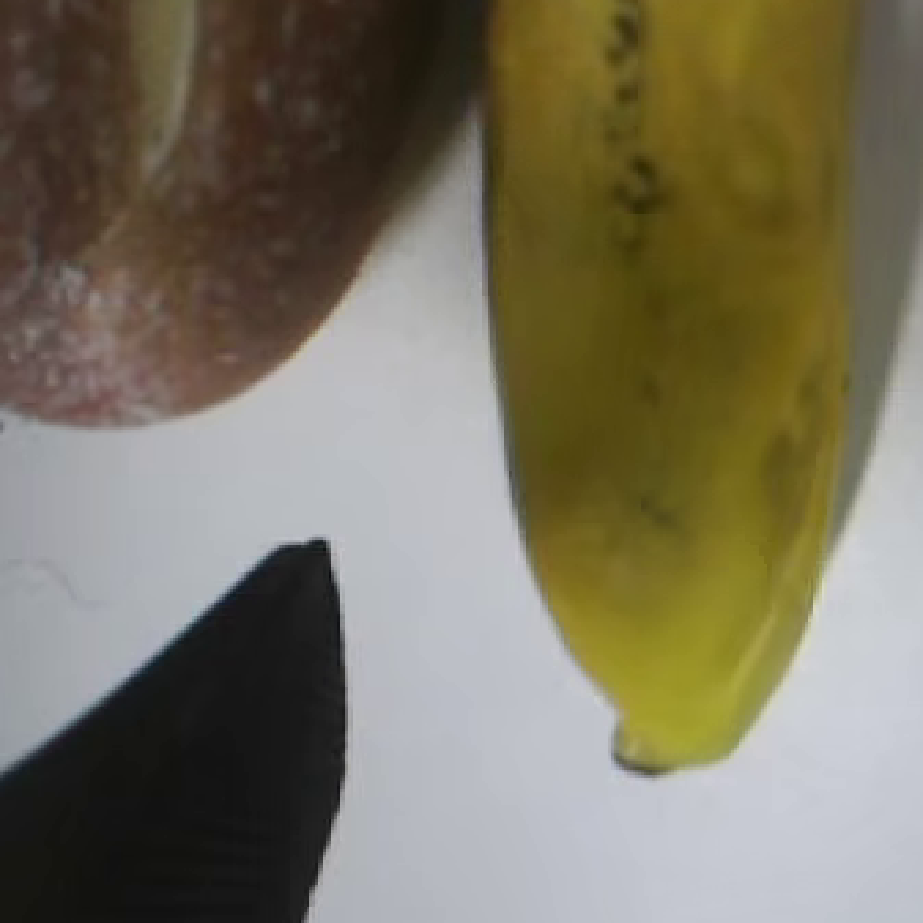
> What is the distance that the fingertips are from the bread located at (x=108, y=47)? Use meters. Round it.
0.07
